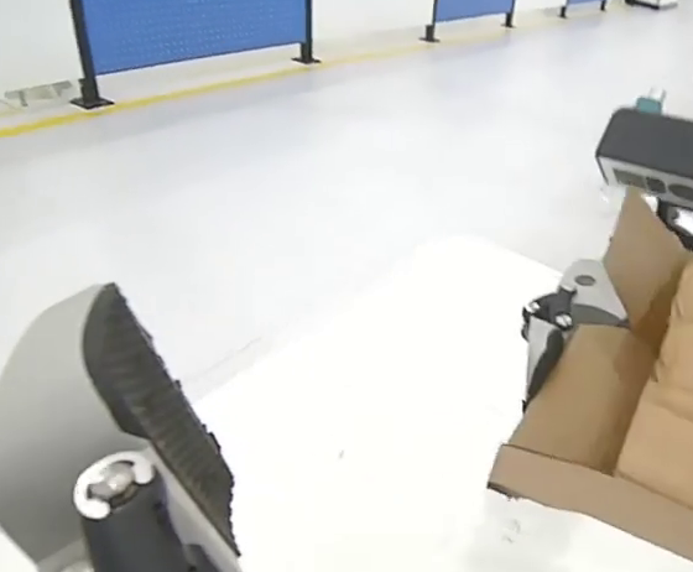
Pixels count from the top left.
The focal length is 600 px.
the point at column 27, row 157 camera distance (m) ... 2.5
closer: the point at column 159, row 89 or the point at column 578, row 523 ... point at column 578, row 523
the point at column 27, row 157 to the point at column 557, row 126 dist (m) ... 2.5
